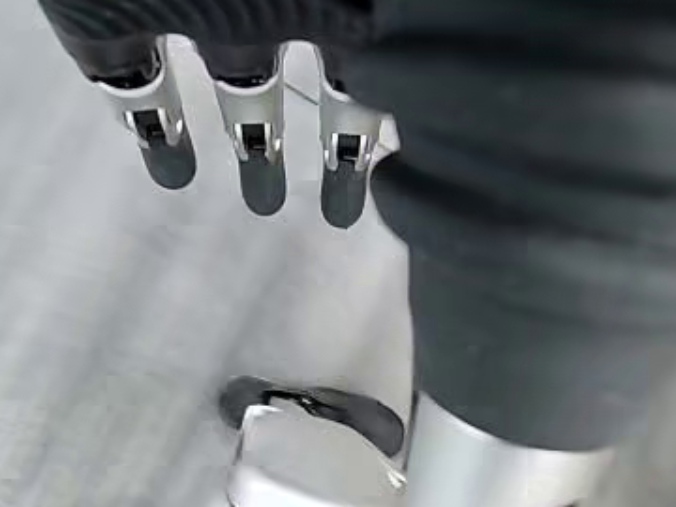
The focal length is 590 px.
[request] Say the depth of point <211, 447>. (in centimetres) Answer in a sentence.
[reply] Point <211, 447> lies at roughly 56.8 centimetres from the camera.
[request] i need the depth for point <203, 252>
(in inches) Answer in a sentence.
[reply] Relative to the camera, point <203, 252> sits at a depth of 23.9 inches.
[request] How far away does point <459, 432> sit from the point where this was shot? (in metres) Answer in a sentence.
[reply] Point <459, 432> sits 0.068 metres from the camera.
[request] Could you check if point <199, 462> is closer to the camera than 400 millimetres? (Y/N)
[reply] N
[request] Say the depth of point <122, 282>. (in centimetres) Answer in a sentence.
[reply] Point <122, 282> lies at roughly 58.0 centimetres from the camera.
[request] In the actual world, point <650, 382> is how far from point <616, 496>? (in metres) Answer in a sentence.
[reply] Measured point to point, point <650, 382> and point <616, 496> are 0.715 metres apart.
